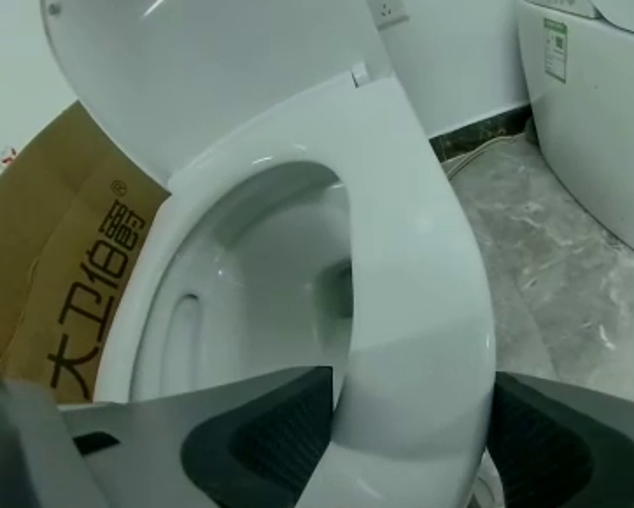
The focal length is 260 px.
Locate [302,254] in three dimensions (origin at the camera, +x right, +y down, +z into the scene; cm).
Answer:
(-2.2, 0.1, 40.4)

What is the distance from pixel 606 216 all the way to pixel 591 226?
4.8cm

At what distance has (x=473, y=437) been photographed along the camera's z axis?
68 millimetres

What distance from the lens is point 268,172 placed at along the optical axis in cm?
28.1

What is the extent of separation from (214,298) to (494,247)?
532 millimetres

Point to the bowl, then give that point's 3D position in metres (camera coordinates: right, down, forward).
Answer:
[240, 279], at (-0.108, 0.035, 0.389)

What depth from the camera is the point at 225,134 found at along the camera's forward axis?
12.86 inches

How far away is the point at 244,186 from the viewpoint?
0.300 metres

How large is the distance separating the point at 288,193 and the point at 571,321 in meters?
0.525

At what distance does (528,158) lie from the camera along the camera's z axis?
521 mm

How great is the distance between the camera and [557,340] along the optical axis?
327 mm

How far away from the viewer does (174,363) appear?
0.285m

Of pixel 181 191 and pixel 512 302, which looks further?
pixel 512 302

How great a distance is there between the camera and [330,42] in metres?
0.233

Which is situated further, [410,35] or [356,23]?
[410,35]

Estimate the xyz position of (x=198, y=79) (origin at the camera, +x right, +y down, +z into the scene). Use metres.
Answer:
(-0.146, -0.191, 0.277)

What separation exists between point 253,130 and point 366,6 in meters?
0.180

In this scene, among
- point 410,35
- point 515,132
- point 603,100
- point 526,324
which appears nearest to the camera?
point 603,100

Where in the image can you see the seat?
(391, 209)
